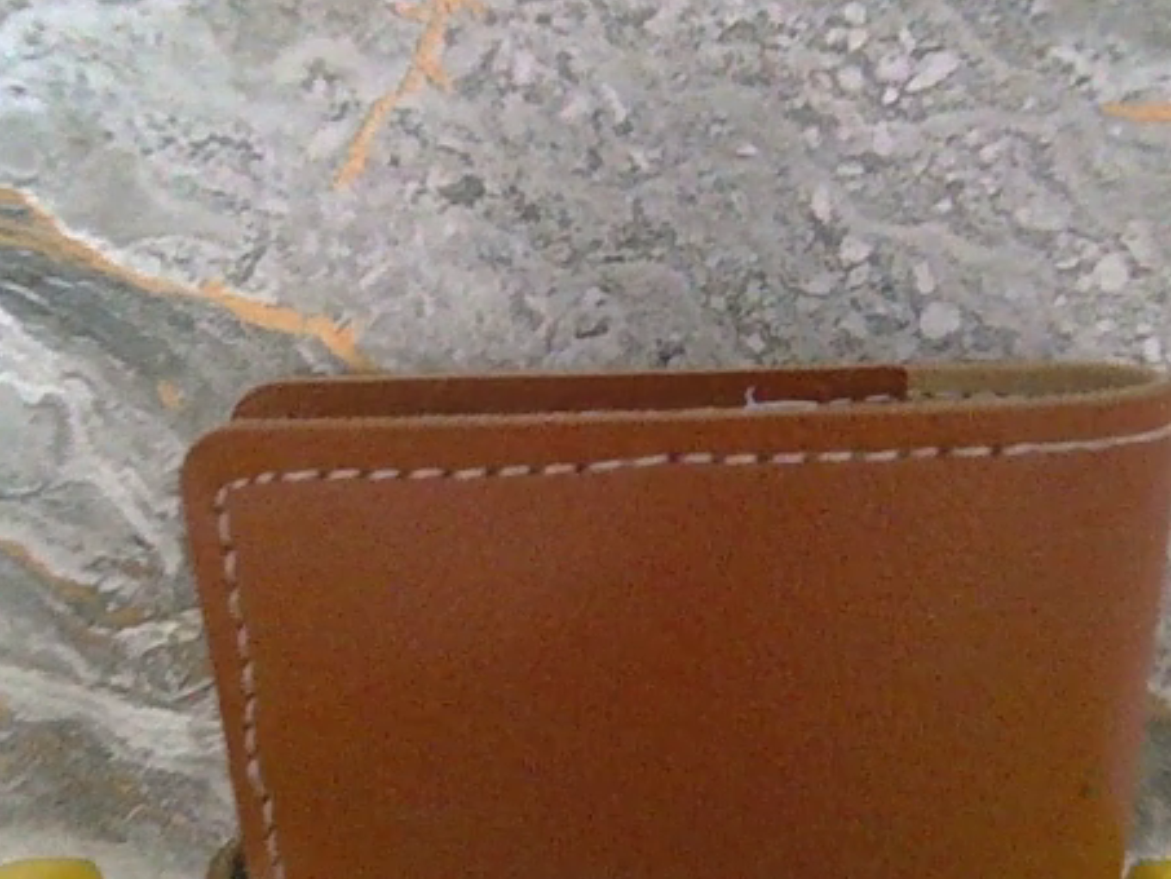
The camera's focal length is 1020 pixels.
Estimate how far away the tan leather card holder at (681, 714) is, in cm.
7.9
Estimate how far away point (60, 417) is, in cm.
9.1
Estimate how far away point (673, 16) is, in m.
0.080
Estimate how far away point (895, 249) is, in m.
0.085
